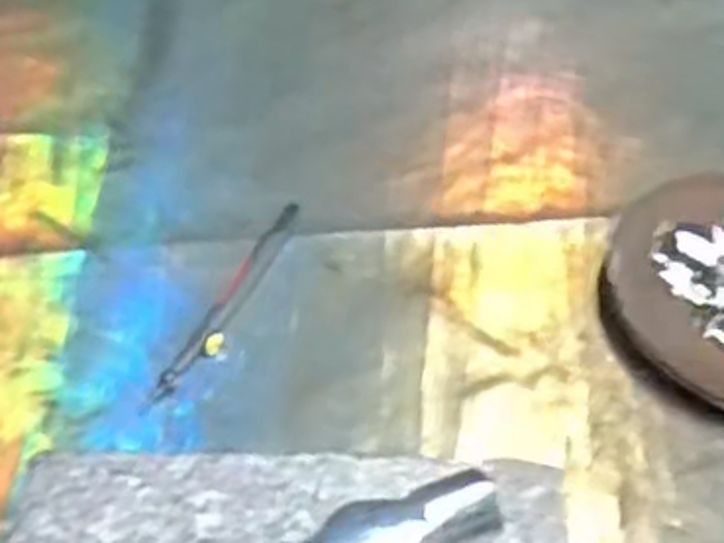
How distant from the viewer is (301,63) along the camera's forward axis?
1.749ft

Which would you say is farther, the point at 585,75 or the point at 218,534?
the point at 585,75

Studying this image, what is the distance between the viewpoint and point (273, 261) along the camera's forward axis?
1.476 feet

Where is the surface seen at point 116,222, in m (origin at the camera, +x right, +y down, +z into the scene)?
(-0.095, -0.019, 0.462)

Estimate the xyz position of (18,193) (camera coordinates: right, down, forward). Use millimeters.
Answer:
(-135, -31, 468)

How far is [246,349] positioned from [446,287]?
7.8cm

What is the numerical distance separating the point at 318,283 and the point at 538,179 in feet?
0.327

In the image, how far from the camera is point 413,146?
0.498 metres

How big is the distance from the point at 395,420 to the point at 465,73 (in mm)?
184

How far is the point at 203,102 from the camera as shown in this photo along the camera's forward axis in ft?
1.683

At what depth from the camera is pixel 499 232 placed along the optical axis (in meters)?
0.457

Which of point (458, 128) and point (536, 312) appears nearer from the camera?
point (536, 312)

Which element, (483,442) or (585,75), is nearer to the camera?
(483,442)

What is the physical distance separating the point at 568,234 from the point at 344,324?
92 mm

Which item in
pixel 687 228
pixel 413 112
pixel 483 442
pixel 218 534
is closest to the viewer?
pixel 218 534

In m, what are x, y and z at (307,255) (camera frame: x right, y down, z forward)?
(-0.021, -0.006, 0.452)

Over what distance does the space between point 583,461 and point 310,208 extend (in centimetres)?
14.5

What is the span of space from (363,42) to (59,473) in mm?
286

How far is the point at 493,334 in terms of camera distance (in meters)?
0.429

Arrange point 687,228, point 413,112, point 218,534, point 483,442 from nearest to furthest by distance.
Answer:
point 218,534
point 483,442
point 687,228
point 413,112

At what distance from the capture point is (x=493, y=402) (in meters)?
0.412

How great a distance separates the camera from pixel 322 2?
22.06 inches

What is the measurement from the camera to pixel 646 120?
20.31 inches
